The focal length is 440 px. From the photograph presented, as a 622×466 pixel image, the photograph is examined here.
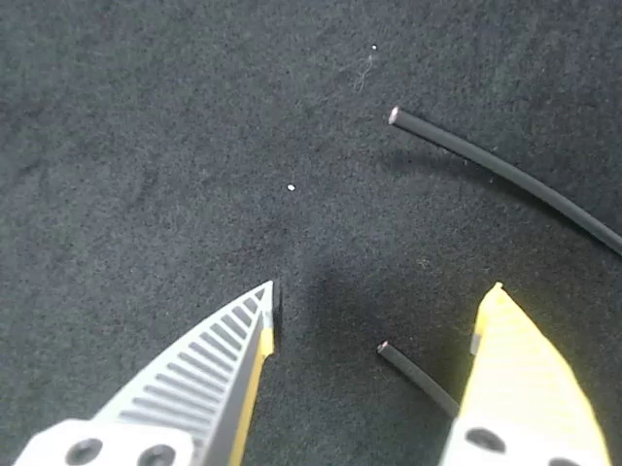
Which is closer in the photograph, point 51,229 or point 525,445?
point 525,445

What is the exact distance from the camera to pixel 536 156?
14.3 centimetres

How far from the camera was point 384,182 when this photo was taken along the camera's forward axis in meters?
0.14

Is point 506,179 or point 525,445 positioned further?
point 506,179

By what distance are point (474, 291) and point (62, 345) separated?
0.450 feet

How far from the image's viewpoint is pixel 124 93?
14.0 cm

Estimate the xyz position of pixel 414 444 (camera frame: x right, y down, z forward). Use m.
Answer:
(0.039, 0.074, 0.151)

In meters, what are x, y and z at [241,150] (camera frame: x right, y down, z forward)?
(-0.019, -0.025, 0.142)

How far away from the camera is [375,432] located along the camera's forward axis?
15.1cm

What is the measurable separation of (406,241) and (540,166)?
49mm

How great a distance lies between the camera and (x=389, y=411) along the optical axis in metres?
0.15

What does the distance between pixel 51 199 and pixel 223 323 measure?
80 mm

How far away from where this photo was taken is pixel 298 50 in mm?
140

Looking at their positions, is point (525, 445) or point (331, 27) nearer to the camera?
point (525, 445)

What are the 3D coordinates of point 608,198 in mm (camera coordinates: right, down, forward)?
(101, -10, 145)

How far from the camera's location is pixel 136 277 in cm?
14.5

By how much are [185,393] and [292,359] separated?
0.224ft

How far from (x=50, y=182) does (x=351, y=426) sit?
0.13 meters

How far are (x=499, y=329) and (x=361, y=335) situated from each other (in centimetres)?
5.0

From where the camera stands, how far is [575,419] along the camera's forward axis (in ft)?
0.26

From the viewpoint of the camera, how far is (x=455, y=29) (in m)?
0.14
